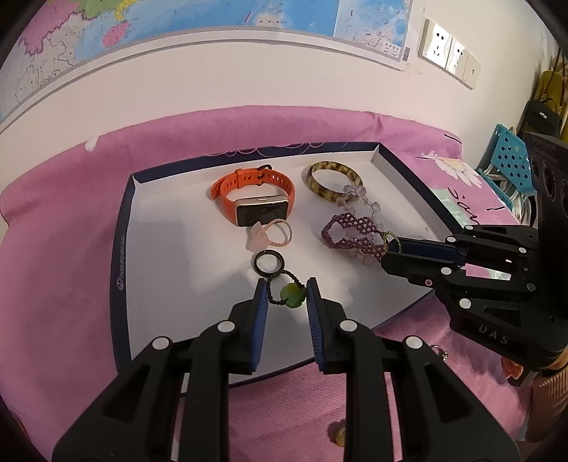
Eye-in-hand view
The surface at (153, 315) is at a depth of 11.9 cm.
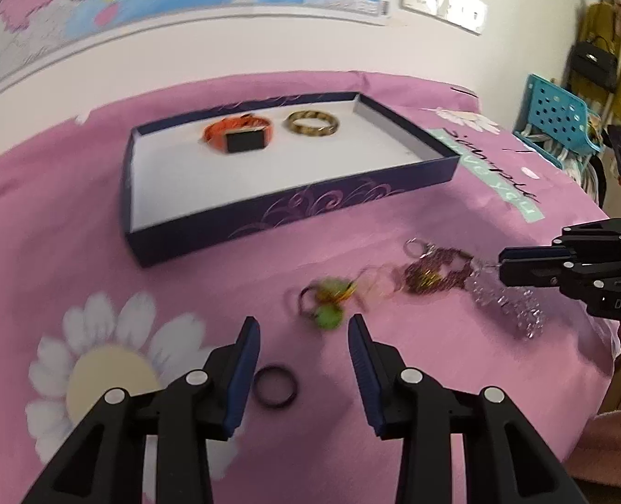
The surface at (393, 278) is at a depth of 17.6 cm.
